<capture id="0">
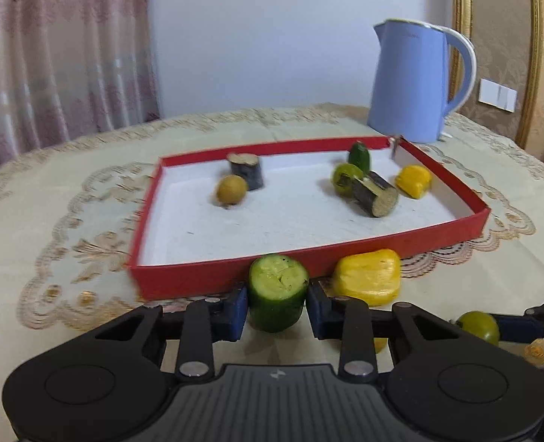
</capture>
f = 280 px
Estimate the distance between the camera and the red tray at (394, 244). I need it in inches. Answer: Approx. 8 in.
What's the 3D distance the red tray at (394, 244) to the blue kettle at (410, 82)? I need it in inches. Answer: Approx. 15 in.
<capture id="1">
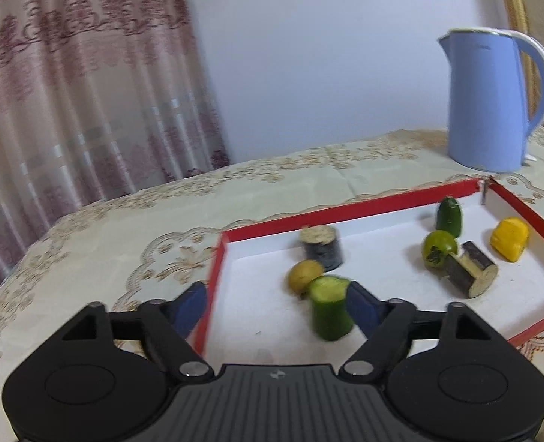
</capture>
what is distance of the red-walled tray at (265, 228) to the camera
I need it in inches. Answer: Approx. 11 in.
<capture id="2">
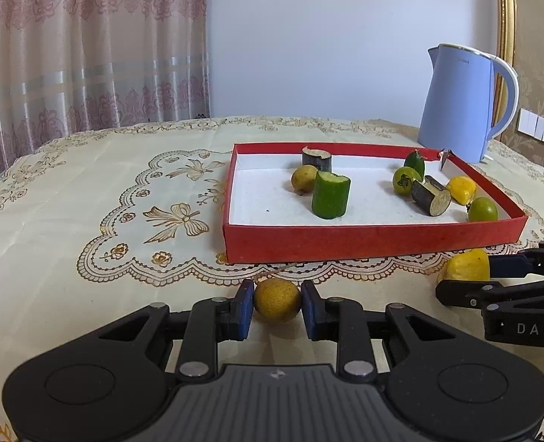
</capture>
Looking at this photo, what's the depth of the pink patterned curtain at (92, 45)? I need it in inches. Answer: Approx. 26 in.
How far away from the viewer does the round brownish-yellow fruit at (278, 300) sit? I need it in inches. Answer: Approx. 5 in.
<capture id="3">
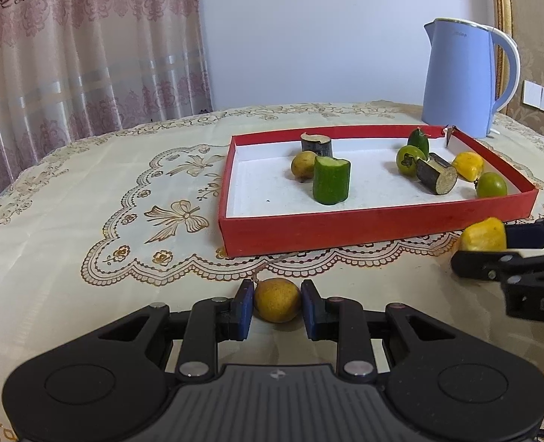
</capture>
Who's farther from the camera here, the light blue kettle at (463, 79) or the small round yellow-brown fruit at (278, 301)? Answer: The light blue kettle.
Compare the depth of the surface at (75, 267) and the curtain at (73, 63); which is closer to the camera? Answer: The surface at (75, 267).
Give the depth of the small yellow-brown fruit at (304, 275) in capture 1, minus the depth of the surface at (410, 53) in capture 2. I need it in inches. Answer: -27 in.
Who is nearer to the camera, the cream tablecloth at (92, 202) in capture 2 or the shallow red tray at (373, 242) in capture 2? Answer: The shallow red tray.
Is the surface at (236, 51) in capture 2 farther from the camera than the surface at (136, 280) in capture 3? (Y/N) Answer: Y.
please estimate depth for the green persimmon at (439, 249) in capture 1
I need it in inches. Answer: Approx. 8 in.
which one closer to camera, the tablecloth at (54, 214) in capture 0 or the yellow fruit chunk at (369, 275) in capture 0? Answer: The yellow fruit chunk.
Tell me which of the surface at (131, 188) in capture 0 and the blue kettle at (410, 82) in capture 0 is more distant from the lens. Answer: The blue kettle at (410, 82) in capture 0.
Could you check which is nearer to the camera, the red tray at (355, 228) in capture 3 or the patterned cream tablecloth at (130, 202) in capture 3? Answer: The red tray.
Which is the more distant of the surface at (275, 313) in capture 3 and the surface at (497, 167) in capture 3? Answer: The surface at (497, 167) in capture 3.
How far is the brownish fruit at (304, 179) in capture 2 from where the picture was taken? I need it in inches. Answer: Approx. 11 in.
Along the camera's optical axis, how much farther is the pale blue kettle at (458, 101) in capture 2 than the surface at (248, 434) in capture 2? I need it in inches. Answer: Approx. 14 in.
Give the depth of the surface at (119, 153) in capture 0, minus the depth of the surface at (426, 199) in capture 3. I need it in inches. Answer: 6 in.
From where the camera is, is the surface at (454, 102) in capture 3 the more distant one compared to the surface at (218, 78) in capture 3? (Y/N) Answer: N.
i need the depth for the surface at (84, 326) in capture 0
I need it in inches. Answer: Approx. 6 in.
